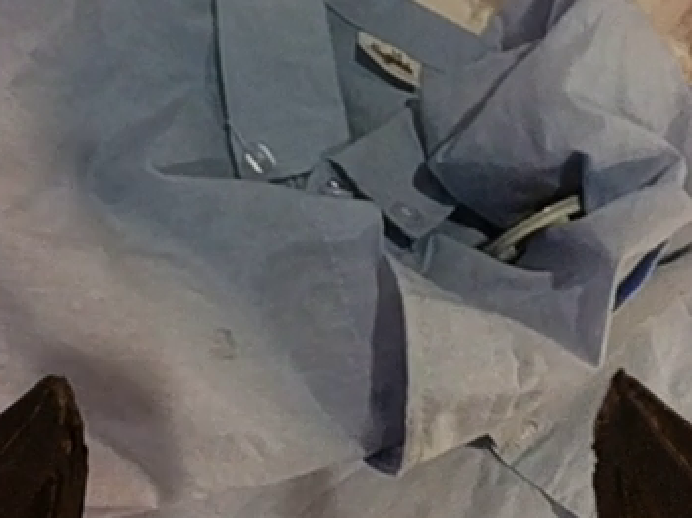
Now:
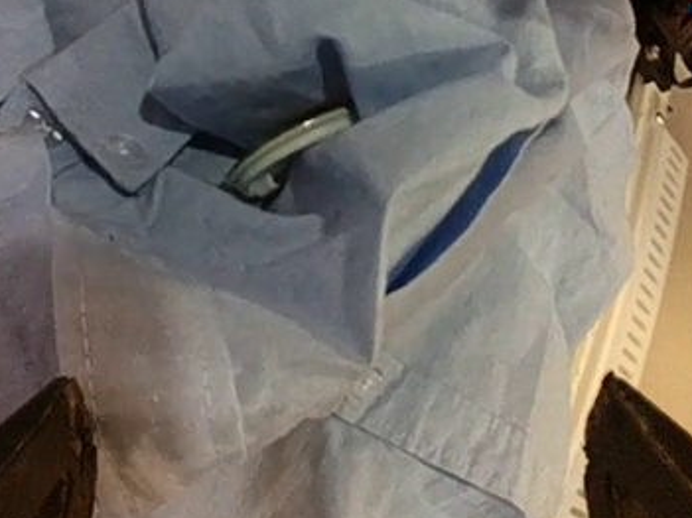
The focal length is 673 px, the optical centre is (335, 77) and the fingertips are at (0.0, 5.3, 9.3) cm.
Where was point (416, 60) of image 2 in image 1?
[627, 166]
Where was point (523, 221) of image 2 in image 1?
[656, 324]
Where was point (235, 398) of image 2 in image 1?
[516, 382]
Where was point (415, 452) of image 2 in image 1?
[551, 495]
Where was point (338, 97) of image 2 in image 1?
[572, 187]
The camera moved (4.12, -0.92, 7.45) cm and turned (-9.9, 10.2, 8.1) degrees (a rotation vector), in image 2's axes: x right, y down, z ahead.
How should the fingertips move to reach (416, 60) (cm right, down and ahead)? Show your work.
Same point in image 1: (627, 166)
Lens distortion: too large to triangulate
Depth by eye ~ 14.3 cm
Right of the camera = (x - centre x) * depth / focal length = (416 - 335) * 14.3 / 673 = 1.7 cm
Down from the camera = (y - centre y) * depth / focal length = (60 - 77) * 14.3 / 673 = -0.4 cm
From the fingertips = (right, down, depth) - fingertips = (1.7, -0.4, 14.3) - (0.0, 5.3, 9.3) = (1.7, -5.7, 5.0) cm
Would the fingertips close on that exact spot? no
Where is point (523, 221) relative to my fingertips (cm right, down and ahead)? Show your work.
Same point in image 1: (656, 324)
Lens distortion: too large to triangulate
Depth by eye ~ 27.0 cm
Right of the camera ~ 7.8 cm
Down from the camera ~ 6.0 cm
From the fingertips = (right, down, depth) - fingertips = (7.8, 6.0, 27.0) - (0.0, 5.3, 9.3) = (7.8, 0.7, 17.7) cm
Would the fingertips close on that exact spot? no
